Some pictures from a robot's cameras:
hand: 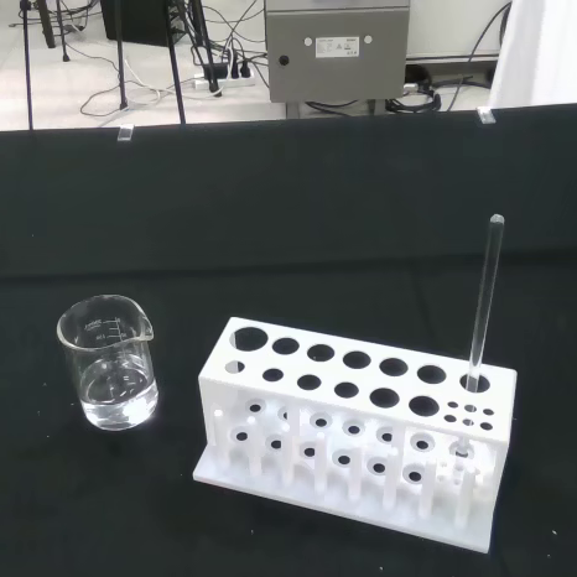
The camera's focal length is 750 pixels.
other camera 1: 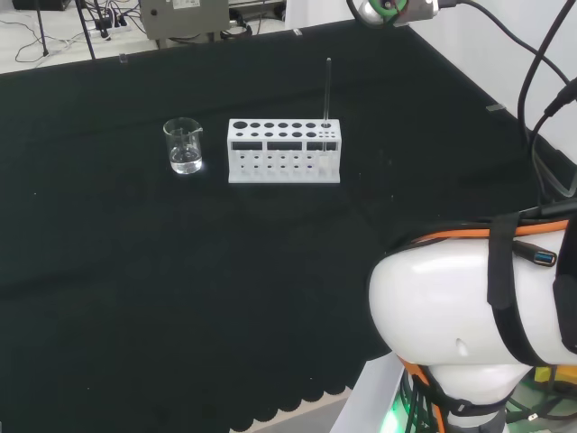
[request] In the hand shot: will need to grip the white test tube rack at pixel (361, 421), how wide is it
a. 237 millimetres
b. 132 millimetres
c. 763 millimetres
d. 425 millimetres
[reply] b
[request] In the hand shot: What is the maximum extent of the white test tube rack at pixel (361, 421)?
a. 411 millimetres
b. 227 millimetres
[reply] b
